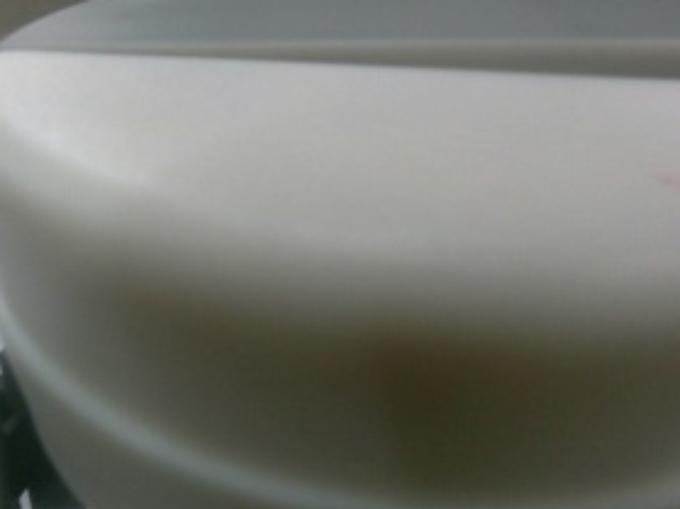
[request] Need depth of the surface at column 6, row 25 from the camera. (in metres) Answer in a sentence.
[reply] The surface at column 6, row 25 is at a depth of 1.171m.
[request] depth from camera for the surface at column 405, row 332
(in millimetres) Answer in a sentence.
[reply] The surface at column 405, row 332 has a depth from the camera of 54mm.
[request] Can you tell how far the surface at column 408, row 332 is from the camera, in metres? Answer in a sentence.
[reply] The camera sees the surface at column 408, row 332 at a depth of 0.054m.
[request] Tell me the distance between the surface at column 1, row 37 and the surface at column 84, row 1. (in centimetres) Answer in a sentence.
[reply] A string stretched from the surface at column 1, row 37 to the surface at column 84, row 1 would measure 23.6cm.
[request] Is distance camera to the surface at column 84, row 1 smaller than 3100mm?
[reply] yes
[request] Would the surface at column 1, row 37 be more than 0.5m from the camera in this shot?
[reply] yes
